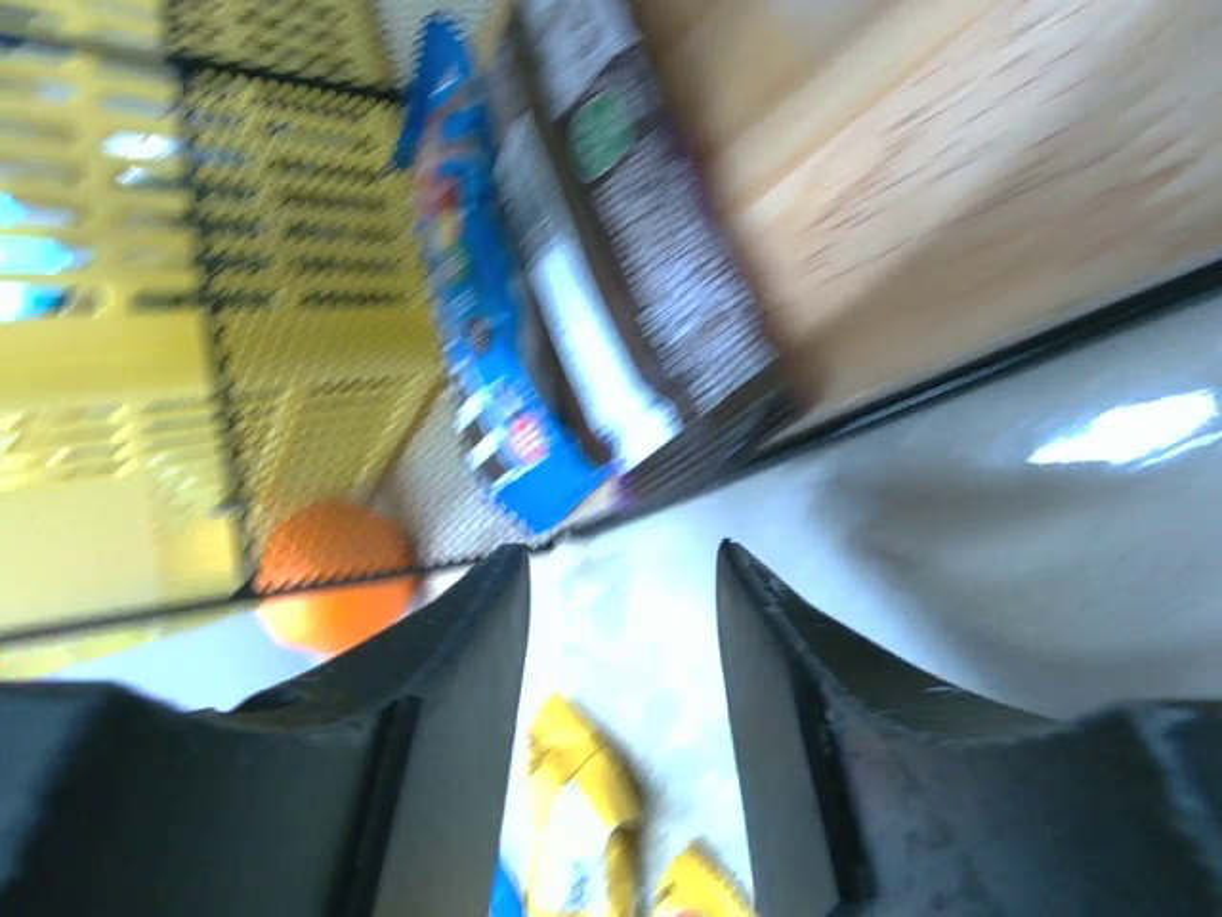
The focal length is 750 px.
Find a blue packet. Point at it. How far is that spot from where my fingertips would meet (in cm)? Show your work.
Where the fingertips would meet: pixel (619, 560), depth ≈ 14.9 cm
Blue packet: pixel (531, 463), depth ≈ 19.6 cm
Ahead = object depth - fingertip depth = 19.6 - 14.9 = 4.7 cm
Right of the fingertips ≈ -2.3 cm
Down from the fingertips ≈ -2.0 cm
Straight-line distance = √(ahead² + right² + down²) = √(4.7² + (-2.3)² + (-2.0)²) = 5.6 cm
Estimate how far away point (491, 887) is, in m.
0.116
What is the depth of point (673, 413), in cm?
15.8
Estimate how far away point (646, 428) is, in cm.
16.6
